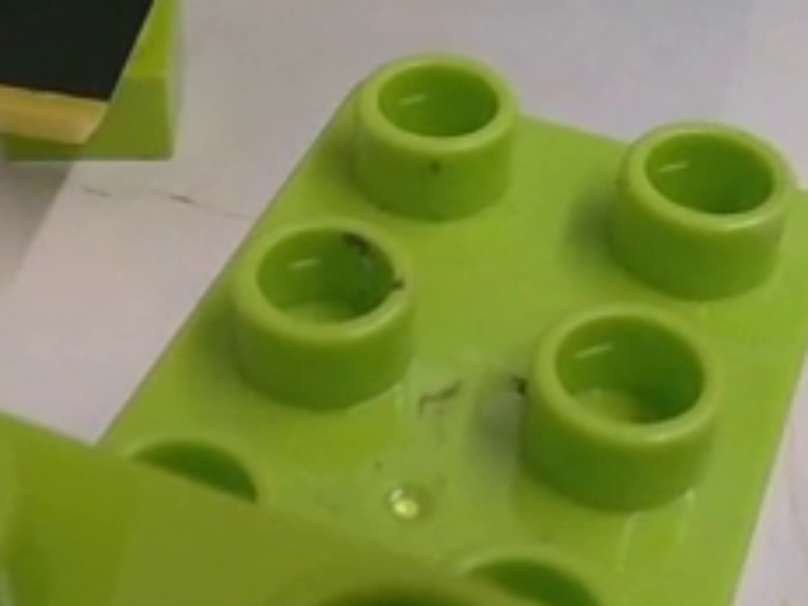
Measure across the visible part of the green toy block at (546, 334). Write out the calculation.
True size: about 3.0 cm
Endpoints: (253, 231), (785, 418)
Size in pixels = sqrt((785 - 253)^2 + (418 - 231)^2) = 564 px
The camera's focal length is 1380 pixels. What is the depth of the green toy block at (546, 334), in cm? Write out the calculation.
Distance = focal length * true size / size in pixels = 1380 * 3.0 / 564 = 7.3 cm
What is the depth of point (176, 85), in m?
0.256
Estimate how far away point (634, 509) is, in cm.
6.8
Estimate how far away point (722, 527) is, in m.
0.068
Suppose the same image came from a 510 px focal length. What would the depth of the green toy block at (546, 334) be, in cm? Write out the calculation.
Distance = focal length * true size / size in pixels = 510 * 3.0 / 564 = 2.7 cm
